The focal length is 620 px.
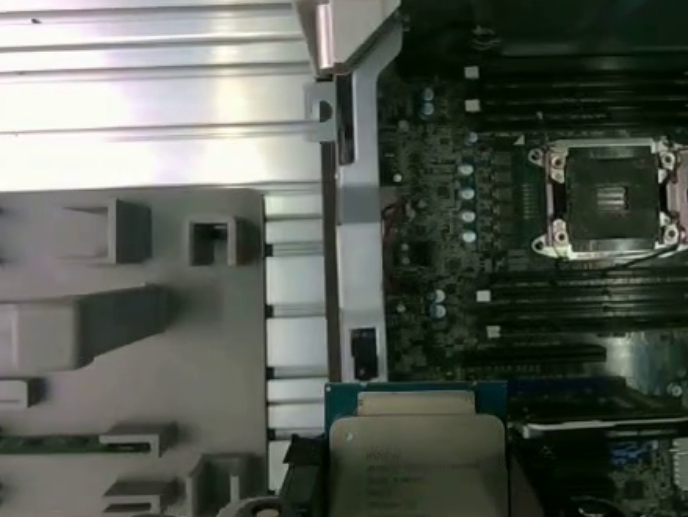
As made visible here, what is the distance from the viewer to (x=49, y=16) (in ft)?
1.350

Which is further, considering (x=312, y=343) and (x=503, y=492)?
(x=312, y=343)

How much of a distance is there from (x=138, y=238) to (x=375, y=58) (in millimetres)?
213

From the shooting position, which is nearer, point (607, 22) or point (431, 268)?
point (607, 22)

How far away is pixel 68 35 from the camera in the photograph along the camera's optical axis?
1.349 ft

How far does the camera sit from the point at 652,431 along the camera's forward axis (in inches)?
12.24

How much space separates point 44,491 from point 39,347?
0.193m

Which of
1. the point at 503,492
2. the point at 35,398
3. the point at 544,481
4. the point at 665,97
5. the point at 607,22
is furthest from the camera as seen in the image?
the point at 35,398

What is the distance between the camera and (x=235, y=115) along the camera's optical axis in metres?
0.407

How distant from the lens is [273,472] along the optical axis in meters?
0.408

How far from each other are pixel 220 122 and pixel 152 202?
0.068 metres

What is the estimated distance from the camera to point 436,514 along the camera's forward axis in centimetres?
14.6

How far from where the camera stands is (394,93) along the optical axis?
1.263ft

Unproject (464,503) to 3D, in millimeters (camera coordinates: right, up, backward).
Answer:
(28, -57, -145)

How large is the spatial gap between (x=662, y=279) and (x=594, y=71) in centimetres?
13.8

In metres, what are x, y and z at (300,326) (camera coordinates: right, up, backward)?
(-0.028, -0.044, -0.407)

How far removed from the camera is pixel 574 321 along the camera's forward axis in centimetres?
38.0
